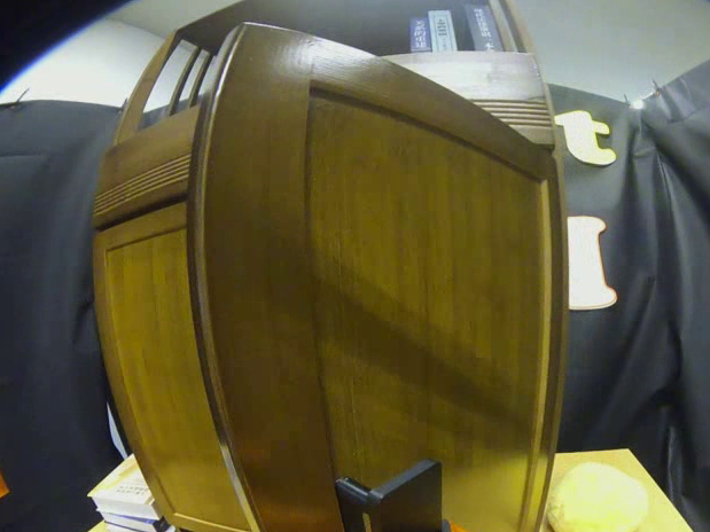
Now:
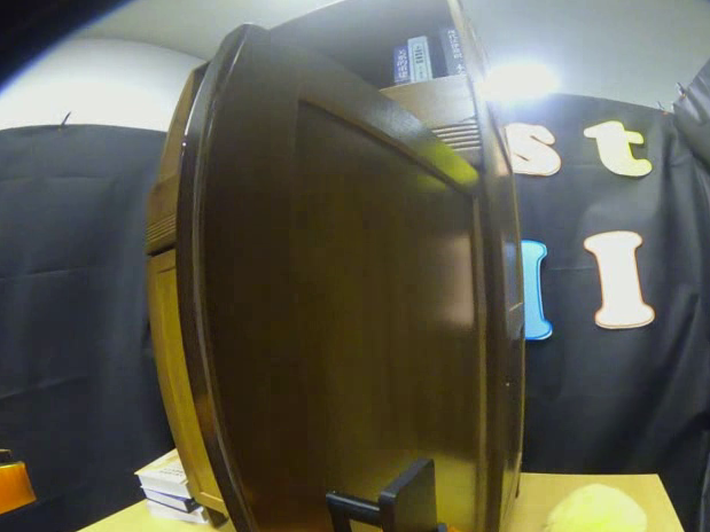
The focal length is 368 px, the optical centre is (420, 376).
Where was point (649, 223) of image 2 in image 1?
[612, 210]
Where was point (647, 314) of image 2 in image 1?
[610, 297]
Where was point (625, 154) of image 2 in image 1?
[591, 143]
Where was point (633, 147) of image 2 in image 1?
[599, 137]
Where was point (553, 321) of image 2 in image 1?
hidden
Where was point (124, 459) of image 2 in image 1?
[71, 478]
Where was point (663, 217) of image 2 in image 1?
[625, 205]
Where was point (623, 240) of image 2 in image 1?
[586, 225]
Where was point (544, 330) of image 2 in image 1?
hidden
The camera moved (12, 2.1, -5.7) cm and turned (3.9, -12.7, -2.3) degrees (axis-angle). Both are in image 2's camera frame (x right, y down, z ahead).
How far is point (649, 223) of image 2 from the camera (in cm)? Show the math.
Match in image 1: (612, 210)
Lens distortion: too large to triangulate
Depth by eye ≈ 86.4 cm
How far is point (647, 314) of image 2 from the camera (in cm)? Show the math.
Match in image 1: (610, 297)
Lens distortion: too large to triangulate
Depth by eye ≈ 90.0 cm
